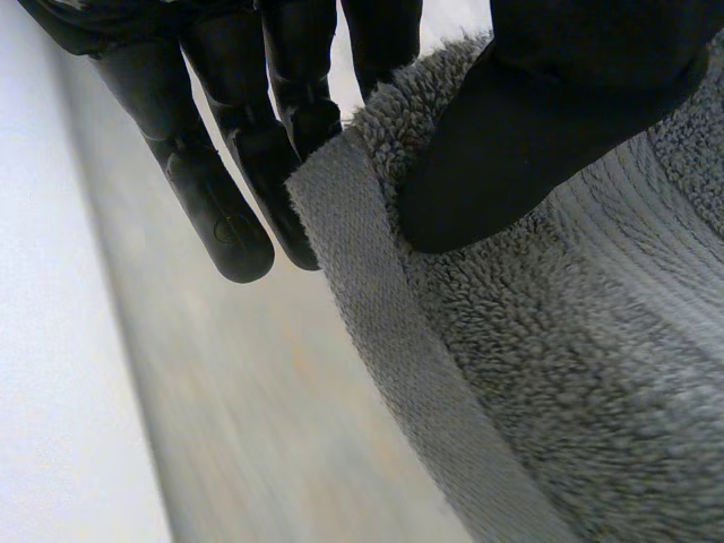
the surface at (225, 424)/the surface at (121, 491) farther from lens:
the surface at (225, 424)
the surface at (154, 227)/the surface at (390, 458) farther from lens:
the surface at (154, 227)
